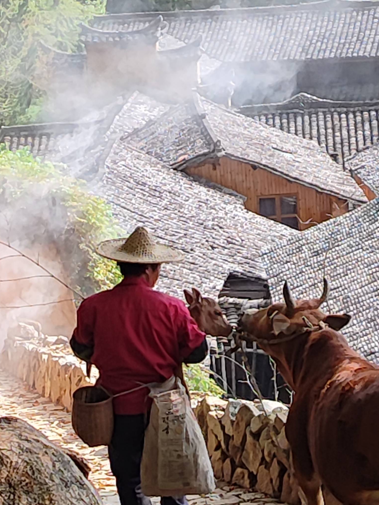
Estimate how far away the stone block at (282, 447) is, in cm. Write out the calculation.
Edges: (283, 426), (286, 468)
True span ≈ 31.8 cm
Span in pixels = sqrt((286 - 283)^2 + (468 - 426)^2) = 42 px
Focal length ≈ 1140 px
Depth = focal length * true span / span in pixels = 1140 * 31.8 / 42 = 863.1 cm
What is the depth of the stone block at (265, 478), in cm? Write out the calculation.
Edges: (264, 466), (261, 493)
True span ≈ 21.7 cm
Span in pixels = sqrt((264 - 261)^2 + (493 - 466)^2) = 27 px
Depth = focal length * true span / span in pixels = 1140 * 21.7 / 27 = 916.2 cm
